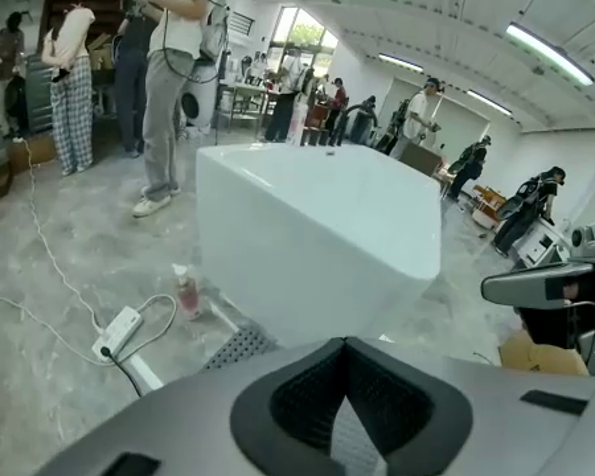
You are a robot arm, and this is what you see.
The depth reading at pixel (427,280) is 0.326 m.
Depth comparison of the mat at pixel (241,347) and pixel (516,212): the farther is pixel (516,212).
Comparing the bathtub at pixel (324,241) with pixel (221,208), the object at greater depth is pixel (221,208).
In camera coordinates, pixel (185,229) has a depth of 1.084 m.
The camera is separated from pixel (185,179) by 1.516 m.
